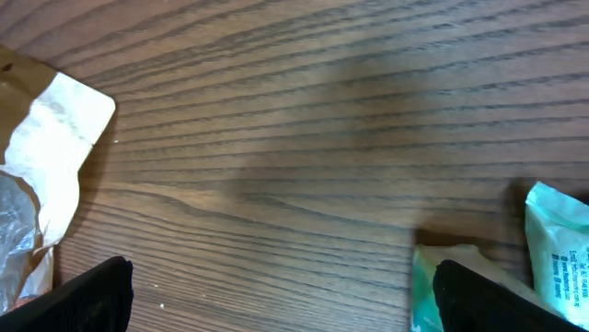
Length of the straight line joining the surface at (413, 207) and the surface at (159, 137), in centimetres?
13.7 centimetres
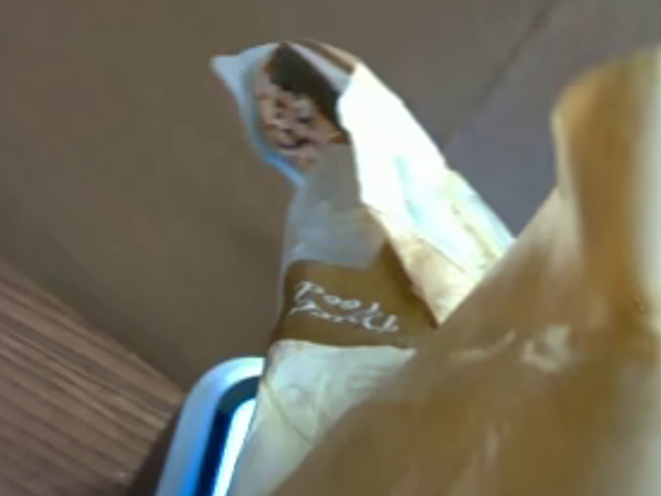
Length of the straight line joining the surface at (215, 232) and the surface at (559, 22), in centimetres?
15.5 centimetres
